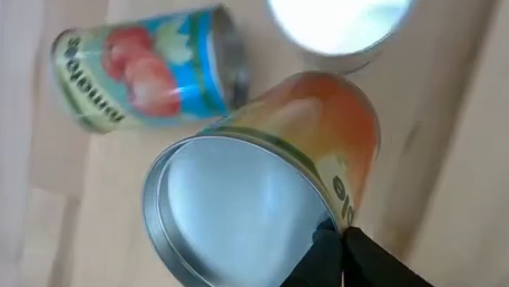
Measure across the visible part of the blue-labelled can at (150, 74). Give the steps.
Real size ≈ 6.1 cm
Edges: (142, 19), (158, 125)
Apparent size = √((158 − 142)² + (125 − 19)²) = 107 px
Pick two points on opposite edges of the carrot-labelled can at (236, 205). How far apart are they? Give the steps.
Real size ≈ 9.8 cm
Edges: (167, 266), (363, 96)
Apparent size = √((363 − 167)² + (266 − 96)²) = 259 px
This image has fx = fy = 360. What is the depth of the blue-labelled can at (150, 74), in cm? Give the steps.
Distance = focal length × real size ÷ apparent size = 360 × 6.1 ÷ 107 = 20.5 cm
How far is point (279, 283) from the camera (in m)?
0.13
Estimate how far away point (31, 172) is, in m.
0.29
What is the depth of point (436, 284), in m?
0.23
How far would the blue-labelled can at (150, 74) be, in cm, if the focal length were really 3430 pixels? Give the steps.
Distance = focal length × real size ÷ apparent size = 3430 × 6.1 ÷ 107 = 195.5 cm
